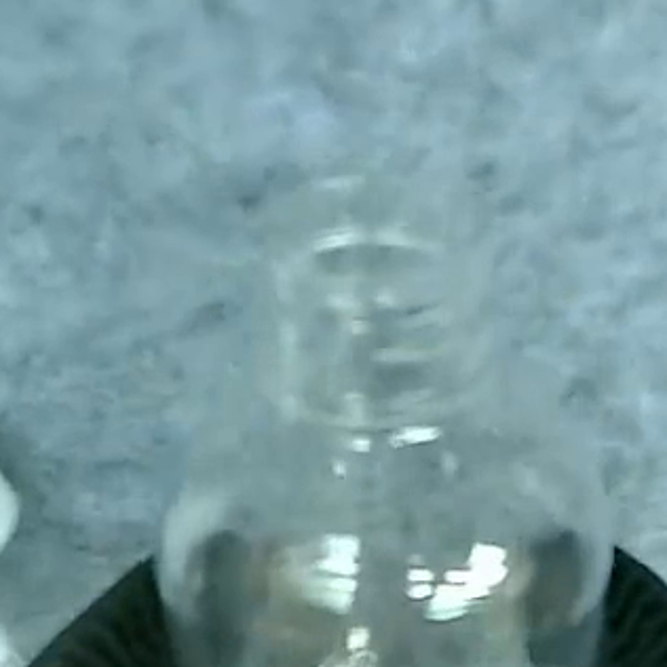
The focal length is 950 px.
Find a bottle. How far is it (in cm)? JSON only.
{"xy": [385, 556], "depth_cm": 9.7}
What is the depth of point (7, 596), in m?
0.111
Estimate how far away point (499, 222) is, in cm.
8.6
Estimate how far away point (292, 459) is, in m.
0.096
